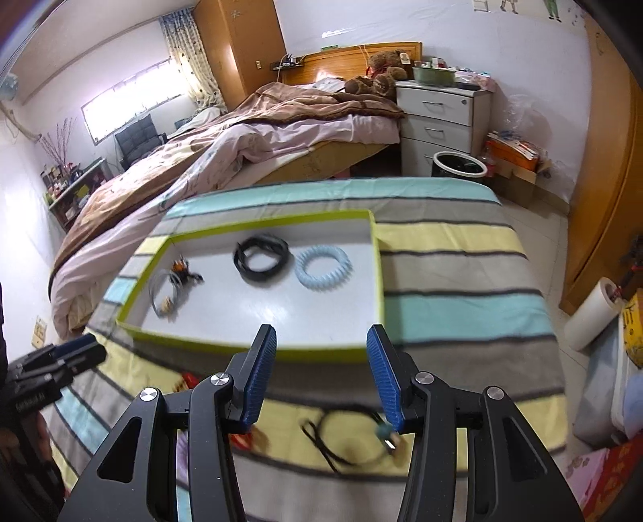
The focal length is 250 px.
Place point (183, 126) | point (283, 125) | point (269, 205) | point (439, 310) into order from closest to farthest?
point (439, 310) < point (269, 205) < point (283, 125) < point (183, 126)

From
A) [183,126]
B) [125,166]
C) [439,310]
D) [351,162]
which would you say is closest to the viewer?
[439,310]

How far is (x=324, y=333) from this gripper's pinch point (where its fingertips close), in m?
0.069

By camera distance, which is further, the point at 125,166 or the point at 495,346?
the point at 125,166

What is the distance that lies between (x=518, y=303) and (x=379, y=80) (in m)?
1.209

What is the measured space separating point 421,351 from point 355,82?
1390 mm

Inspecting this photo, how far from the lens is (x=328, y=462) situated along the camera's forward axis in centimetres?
12.8

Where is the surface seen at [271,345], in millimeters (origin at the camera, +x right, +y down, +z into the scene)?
(-21, 34, 106)

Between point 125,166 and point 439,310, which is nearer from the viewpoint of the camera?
point 439,310

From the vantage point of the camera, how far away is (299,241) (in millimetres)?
278

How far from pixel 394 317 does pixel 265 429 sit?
135 millimetres

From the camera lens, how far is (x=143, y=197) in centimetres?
68.5

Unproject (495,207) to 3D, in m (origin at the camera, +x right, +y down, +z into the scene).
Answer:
(0.237, -0.084, 0.264)

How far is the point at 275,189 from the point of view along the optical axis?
37.9cm

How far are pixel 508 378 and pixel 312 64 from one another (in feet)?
7.639

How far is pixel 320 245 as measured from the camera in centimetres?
25.9

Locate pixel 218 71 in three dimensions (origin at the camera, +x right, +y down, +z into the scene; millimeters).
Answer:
(-1068, -2102, 1829)

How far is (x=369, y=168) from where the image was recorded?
1.396 metres

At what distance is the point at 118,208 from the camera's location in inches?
24.74

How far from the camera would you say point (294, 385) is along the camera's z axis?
0.565ft

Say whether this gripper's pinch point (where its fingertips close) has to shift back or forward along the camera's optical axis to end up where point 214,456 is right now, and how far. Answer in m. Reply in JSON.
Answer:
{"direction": "back", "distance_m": 0.085}

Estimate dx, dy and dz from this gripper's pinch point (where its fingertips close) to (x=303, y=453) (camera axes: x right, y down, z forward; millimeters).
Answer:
(-12, 90, 6)

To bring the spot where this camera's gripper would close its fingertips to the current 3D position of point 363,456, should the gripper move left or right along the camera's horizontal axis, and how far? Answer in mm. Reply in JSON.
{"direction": "right", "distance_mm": 28}

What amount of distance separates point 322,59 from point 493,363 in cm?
221.8

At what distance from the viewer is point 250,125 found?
2.544ft

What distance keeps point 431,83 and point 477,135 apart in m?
0.330

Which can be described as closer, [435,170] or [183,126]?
[435,170]
